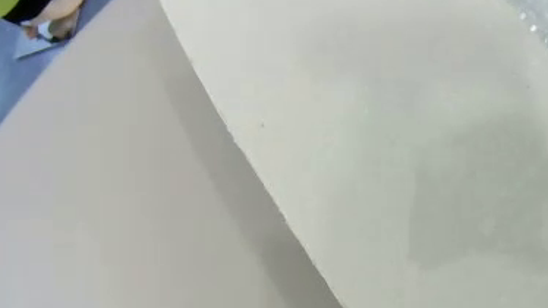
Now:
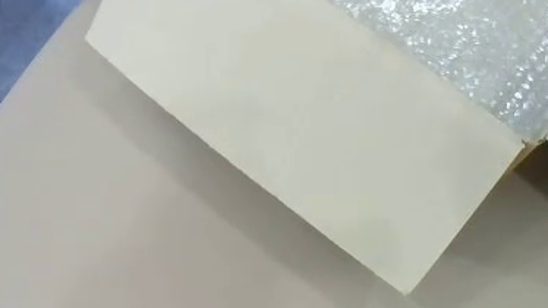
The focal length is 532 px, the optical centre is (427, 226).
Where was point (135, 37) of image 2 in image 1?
[213, 8]
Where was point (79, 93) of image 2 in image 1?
[148, 62]
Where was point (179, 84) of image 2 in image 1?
[256, 103]
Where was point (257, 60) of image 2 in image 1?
[382, 107]
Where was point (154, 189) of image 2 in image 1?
[208, 237]
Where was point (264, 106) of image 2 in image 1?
[377, 193]
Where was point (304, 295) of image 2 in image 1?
out of view
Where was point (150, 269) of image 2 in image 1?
out of view
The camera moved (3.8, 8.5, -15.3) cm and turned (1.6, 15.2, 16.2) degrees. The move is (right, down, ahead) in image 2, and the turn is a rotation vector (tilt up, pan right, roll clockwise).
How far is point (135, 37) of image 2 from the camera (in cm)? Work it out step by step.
Match in image 1: (213, 8)
Lens distortion: too large to triangulate
Depth ≈ 34.6 cm
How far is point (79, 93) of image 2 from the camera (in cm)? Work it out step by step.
Match in image 1: (148, 62)
Lens distortion: too large to triangulate
Depth ≈ 39.1 cm
